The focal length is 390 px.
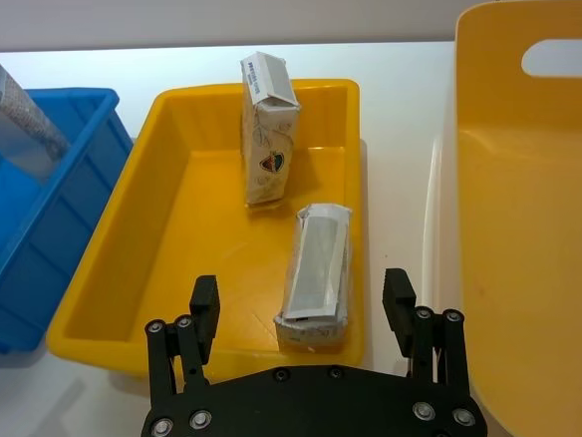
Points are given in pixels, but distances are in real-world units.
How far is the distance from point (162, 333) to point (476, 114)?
33.1 centimetres

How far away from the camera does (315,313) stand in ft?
0.551

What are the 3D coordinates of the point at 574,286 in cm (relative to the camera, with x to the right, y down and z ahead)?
(20.0, 4.8, 27.5)

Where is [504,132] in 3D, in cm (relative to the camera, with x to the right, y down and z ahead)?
(19.4, -7.8, 35.8)

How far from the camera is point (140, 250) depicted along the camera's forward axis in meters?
0.308

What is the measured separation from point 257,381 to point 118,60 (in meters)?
0.522

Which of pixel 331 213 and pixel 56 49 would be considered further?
pixel 56 49

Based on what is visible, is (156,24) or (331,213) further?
(156,24)

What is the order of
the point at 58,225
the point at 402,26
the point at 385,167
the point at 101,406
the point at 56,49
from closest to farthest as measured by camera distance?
the point at 101,406
the point at 58,225
the point at 385,167
the point at 402,26
the point at 56,49

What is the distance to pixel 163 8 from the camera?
0.488m

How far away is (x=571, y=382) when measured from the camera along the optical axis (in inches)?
9.52

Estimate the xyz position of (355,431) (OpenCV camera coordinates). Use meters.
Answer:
(0.017, 0.056, 0.101)

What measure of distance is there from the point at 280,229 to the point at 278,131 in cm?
8.5

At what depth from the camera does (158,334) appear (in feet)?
0.475

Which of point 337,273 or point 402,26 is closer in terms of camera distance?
point 337,273

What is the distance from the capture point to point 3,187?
394mm

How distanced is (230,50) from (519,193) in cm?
36.8

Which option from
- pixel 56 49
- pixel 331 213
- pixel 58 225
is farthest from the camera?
pixel 56 49

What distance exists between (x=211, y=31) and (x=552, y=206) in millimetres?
431

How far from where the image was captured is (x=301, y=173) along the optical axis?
35.9 centimetres

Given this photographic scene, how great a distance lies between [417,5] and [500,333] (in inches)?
14.36

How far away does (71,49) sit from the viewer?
0.555 metres

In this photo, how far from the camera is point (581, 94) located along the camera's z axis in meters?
0.324
